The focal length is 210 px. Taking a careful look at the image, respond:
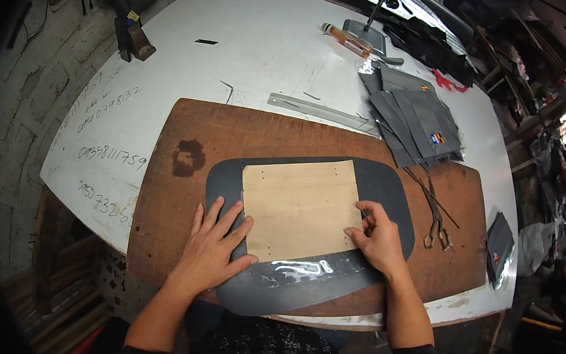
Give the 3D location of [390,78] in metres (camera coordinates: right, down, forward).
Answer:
(0.317, -0.299, 0.529)

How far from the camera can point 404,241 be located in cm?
38.5

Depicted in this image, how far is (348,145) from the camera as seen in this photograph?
44.7 cm

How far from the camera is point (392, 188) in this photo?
426 mm

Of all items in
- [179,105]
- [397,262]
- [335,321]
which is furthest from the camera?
[179,105]

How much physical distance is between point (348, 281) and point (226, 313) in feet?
0.91

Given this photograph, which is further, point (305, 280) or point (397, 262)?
point (305, 280)

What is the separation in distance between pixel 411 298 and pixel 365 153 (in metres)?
0.32

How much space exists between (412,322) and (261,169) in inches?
16.23

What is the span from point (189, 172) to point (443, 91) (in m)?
0.93

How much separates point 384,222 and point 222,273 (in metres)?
0.27

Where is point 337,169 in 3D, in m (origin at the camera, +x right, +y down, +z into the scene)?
(0.108, -0.015, 0.411)

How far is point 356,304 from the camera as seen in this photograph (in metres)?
0.33

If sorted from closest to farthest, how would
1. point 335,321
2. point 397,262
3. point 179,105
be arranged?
point 397,262
point 335,321
point 179,105

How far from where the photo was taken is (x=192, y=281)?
0.27 m

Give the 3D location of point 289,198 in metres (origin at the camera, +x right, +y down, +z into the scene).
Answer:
(0.011, 0.039, 0.384)

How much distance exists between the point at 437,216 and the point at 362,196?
21.9 centimetres

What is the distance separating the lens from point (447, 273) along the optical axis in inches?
14.45

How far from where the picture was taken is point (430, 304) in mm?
356

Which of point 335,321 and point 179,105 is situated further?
point 179,105

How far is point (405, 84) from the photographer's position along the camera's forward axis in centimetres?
52.4

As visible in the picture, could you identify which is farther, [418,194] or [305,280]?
[418,194]

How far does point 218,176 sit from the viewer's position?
0.39 metres
